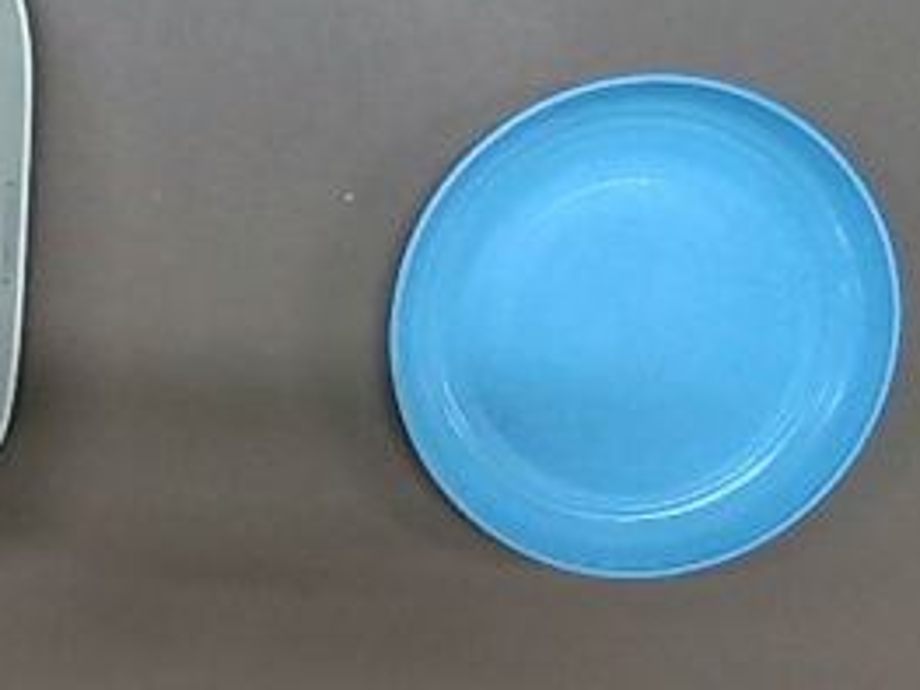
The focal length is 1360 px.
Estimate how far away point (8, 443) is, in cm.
56.4
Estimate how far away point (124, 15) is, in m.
0.527
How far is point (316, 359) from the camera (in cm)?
55.5
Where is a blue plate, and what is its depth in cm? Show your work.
Location: (648, 292)
Endpoints: (393, 327), (897, 327)
Span in pixels = 897 − 393 = 504 px
True span ≈ 19.7 cm
Depth = focal length × true span / span in pixels = 1360 × 19.7 / 504 = 53.2 cm
